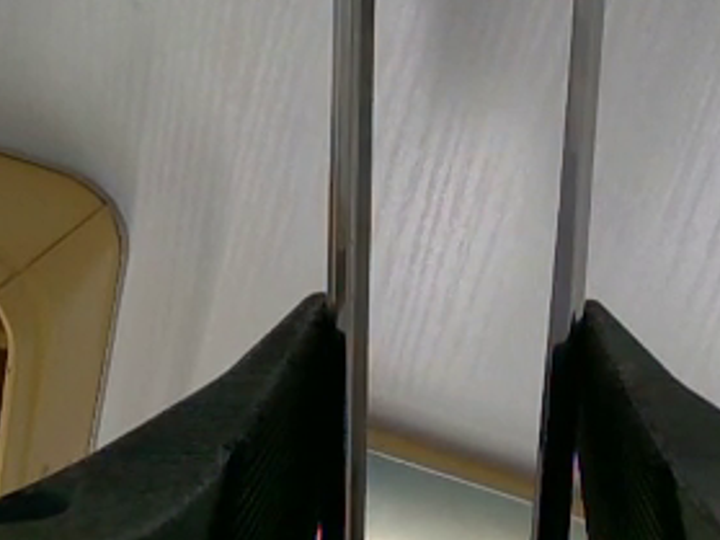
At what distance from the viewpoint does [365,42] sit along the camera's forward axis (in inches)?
9.51

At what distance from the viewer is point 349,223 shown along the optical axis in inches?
10.25

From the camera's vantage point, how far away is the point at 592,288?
257 mm

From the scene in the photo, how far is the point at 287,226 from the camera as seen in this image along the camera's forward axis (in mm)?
267

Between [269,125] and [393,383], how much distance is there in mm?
78

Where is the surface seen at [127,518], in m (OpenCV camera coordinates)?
(-0.016, 0.017, 0.072)

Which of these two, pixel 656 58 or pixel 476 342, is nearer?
pixel 656 58

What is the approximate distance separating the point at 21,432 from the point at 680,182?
0.17 m

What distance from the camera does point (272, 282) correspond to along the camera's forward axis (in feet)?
0.90

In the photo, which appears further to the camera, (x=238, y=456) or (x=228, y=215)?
(x=228, y=215)

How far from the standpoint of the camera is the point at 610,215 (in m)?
0.25

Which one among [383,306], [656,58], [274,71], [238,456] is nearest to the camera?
[238,456]

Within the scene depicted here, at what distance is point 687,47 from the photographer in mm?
228

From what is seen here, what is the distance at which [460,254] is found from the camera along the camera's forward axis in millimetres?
261

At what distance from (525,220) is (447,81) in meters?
0.04

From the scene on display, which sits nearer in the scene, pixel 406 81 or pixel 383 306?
pixel 406 81

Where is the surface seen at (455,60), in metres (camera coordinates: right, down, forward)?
(0.023, -0.051, 0.240)

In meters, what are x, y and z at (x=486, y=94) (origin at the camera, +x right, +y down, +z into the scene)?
(0.031, -0.043, 0.242)

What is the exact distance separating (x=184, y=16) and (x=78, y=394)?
0.10m

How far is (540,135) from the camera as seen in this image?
0.24 meters

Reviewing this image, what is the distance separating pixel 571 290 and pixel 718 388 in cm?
5.1

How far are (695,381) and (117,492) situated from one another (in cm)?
21.1

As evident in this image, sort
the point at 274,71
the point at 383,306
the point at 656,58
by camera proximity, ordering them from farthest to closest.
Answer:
the point at 383,306
the point at 274,71
the point at 656,58
